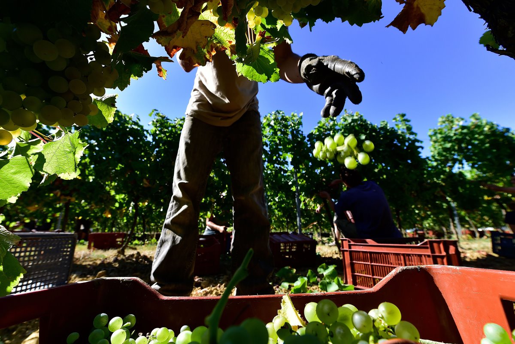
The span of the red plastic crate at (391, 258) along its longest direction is 2.0 ft.
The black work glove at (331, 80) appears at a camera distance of 2.9 ft.
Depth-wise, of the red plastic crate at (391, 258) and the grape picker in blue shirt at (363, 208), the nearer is the red plastic crate.
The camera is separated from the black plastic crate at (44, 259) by 5.1 ft.
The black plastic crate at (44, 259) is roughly 1.2 ft across.
